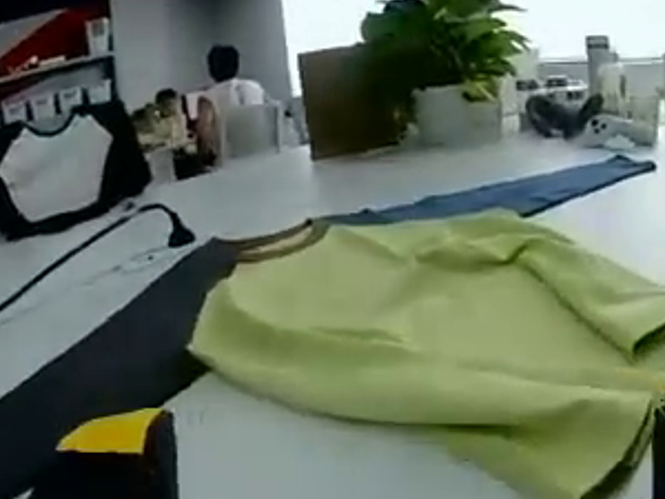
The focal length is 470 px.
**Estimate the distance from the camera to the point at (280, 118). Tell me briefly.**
293.0 centimeters or so.

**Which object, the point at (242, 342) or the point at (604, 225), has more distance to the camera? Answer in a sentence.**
The point at (604, 225), it's more distant.

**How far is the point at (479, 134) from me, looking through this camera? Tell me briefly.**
Somewhere near 94.1 centimeters.

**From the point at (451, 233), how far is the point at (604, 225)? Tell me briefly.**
Roughly 14.9 centimeters.

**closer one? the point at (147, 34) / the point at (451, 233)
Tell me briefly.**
Should be the point at (451, 233).

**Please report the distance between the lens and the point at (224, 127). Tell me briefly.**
Around 279.3 centimeters.

